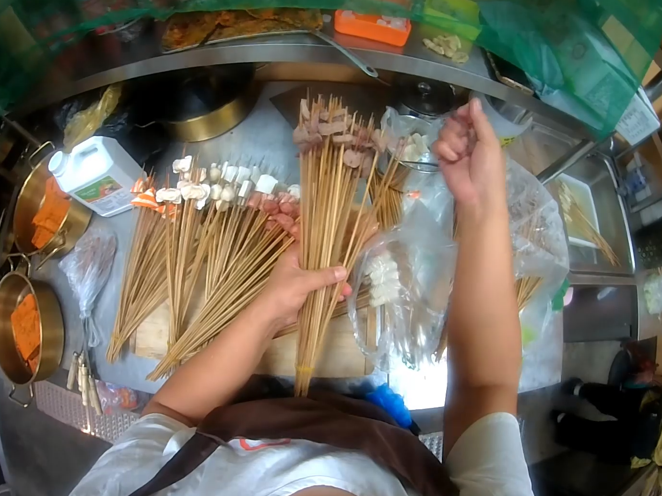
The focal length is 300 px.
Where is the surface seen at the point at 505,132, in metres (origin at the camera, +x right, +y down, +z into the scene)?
(0.488, -0.327, 0.680)

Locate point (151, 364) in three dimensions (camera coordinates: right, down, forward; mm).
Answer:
(-383, 245, 513)

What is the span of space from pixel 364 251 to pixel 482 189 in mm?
231

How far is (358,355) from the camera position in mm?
513

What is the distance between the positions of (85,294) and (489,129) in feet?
2.499

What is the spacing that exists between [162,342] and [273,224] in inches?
12.40

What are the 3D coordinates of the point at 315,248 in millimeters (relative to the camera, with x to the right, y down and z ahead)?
(-18, 1, 347)

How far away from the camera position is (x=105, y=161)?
41.4 cm

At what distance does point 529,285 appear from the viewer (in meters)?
0.536

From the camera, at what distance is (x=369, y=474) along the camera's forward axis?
177 millimetres

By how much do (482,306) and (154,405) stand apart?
1.279 feet

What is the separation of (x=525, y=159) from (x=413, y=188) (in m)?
0.469

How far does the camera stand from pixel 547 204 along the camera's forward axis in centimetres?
57.7

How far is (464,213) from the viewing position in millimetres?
302

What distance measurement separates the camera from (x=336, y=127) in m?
0.287

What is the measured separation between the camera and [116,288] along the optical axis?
544 mm

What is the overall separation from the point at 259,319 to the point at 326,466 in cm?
18.6

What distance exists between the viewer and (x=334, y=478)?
180 mm
